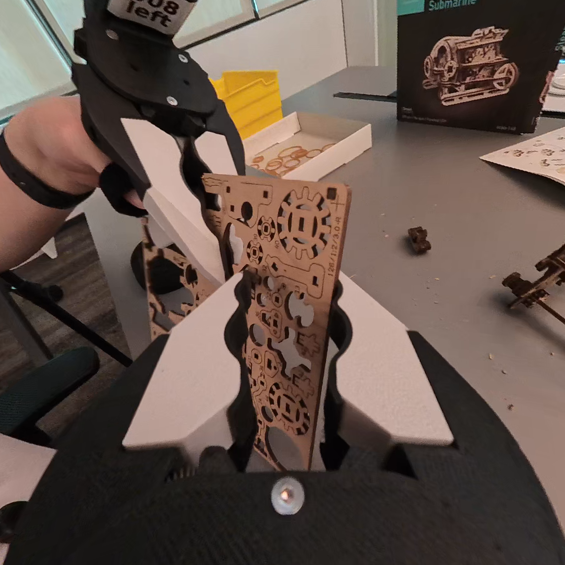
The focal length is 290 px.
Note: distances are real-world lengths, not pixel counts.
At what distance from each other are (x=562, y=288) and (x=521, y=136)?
0.259m

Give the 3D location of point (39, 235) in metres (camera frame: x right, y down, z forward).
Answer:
(-0.261, -0.049, 0.321)

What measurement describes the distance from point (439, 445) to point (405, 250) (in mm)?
248

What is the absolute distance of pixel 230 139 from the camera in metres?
0.200

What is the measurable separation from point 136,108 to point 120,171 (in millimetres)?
36

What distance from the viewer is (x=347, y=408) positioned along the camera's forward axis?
0.068 meters

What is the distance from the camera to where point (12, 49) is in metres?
2.007

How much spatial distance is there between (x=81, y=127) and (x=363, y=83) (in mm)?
669

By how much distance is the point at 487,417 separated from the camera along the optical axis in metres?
0.064

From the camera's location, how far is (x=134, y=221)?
0.493 meters

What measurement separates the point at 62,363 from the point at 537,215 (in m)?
0.652

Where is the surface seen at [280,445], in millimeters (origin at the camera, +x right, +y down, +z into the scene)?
(-1, 109, 186)

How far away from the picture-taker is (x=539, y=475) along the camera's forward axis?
14.2cm

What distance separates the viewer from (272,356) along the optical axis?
153 millimetres

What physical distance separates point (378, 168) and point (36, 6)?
110.81 inches

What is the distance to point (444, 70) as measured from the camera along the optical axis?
0.389 metres

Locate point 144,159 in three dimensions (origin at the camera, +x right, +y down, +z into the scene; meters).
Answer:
(-0.071, -0.064, 0.155)

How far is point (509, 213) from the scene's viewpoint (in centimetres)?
27.7
